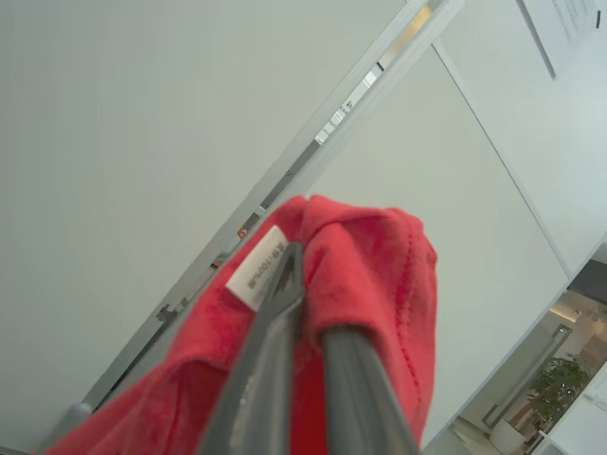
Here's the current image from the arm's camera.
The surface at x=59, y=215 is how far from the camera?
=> 474 millimetres
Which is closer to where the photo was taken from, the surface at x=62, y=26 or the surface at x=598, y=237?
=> the surface at x=62, y=26
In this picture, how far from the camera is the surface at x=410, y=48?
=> 635 millimetres
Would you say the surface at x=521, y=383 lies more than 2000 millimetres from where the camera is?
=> yep
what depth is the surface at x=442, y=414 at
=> 991 millimetres
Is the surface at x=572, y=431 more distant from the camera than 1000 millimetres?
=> yep
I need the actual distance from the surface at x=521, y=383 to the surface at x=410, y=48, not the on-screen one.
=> 4643 millimetres
